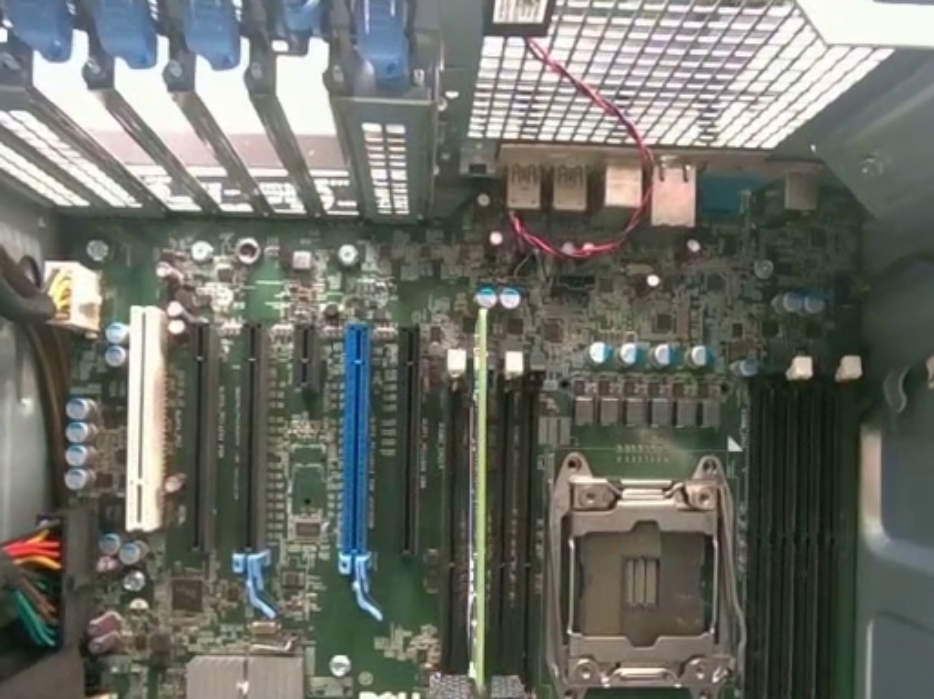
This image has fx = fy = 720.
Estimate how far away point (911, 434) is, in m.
0.27
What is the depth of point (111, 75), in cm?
17.9
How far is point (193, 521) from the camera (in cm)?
27.7
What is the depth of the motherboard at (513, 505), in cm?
29.1
